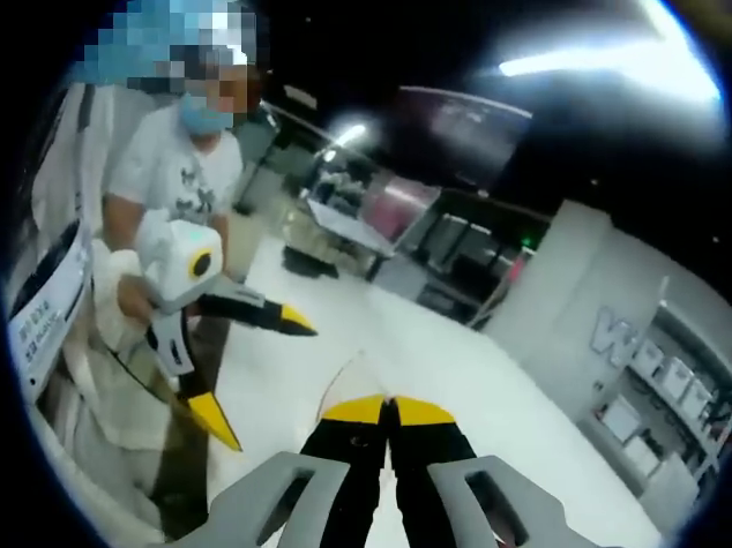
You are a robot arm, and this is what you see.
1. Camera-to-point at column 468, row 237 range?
395.4 centimeters
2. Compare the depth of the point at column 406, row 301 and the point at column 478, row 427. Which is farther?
the point at column 406, row 301
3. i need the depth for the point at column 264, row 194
340.7 centimeters
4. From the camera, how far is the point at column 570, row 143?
155.2 centimeters
